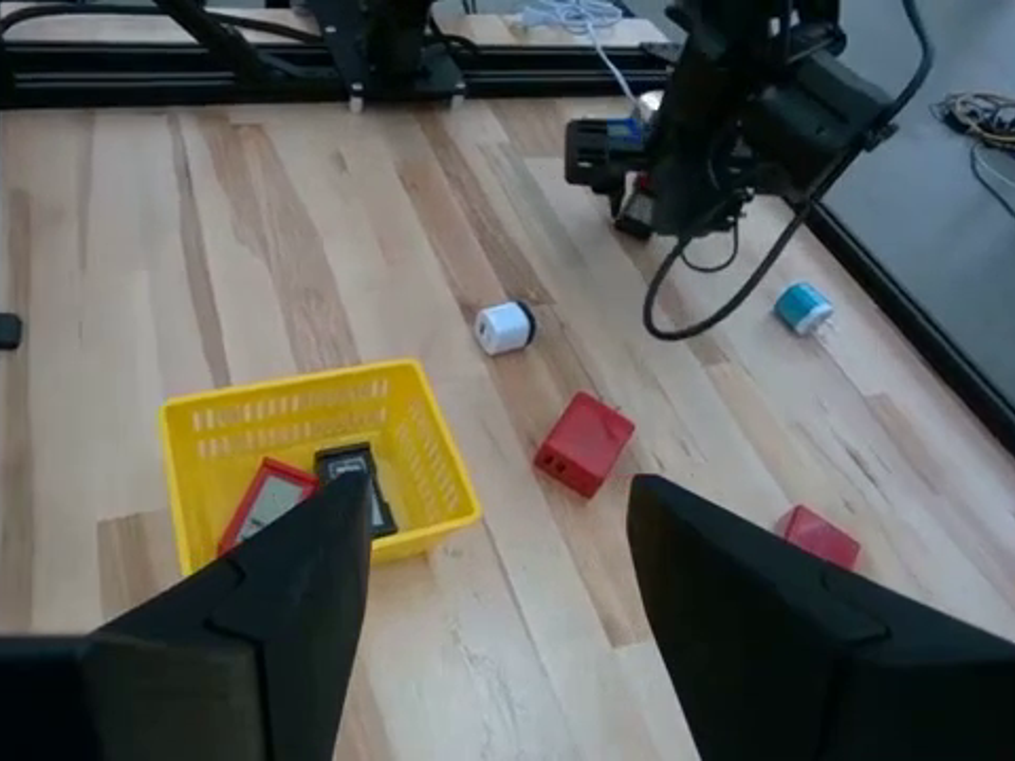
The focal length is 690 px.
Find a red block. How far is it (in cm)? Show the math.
Position in the image: (591, 434)
Opposite edges: (561, 481), (608, 406)
Apparent size = sqrt((608 - 561)^2 + (481 - 406)^2) = 89 px
Actual size: about 6.1 cm
Depth = focal length * actual size / apparent size = 690 * 6.1 / 89 = 47.3 cm
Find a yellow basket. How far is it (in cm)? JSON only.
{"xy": [284, 419], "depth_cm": 41.1}
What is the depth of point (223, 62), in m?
0.619
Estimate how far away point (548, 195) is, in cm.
64.6
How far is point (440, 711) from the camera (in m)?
0.355
